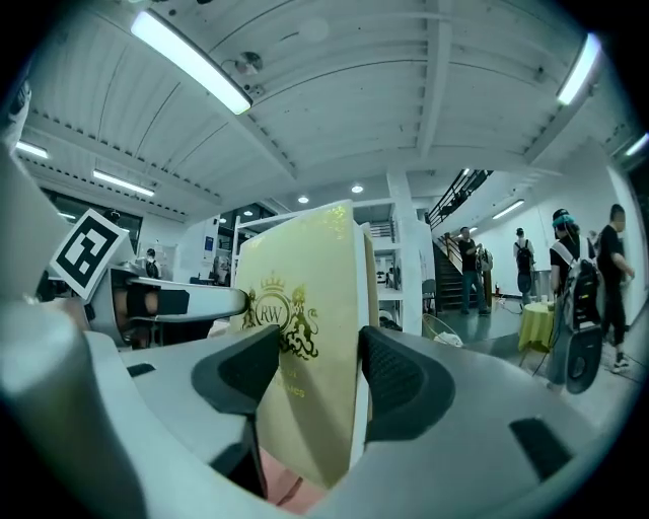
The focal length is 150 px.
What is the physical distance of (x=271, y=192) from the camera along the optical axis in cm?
244.2

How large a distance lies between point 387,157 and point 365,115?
68.4 centimetres

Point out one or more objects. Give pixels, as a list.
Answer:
- book (299, 325)

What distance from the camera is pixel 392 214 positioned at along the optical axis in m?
1.523

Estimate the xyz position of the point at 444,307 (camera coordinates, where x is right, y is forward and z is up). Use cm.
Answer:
(270.4, 279.8, -119.0)

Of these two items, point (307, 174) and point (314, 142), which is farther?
point (307, 174)

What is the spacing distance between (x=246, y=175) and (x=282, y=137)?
1.058 metres

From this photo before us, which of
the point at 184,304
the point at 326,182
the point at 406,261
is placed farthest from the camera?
the point at 326,182

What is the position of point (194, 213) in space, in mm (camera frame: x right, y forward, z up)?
(-3331, 3181, 1060)

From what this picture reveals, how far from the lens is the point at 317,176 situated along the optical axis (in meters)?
2.142

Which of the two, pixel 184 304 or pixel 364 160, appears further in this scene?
pixel 364 160

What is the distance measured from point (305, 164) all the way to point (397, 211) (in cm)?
151.7

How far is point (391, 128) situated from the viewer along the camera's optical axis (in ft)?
4.587

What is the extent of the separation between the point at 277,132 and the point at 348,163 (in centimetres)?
103.8

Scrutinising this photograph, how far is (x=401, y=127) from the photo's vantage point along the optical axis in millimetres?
1365

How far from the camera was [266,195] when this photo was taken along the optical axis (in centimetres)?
249.6

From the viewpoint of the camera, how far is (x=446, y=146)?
147.0 cm

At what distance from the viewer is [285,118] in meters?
1.305
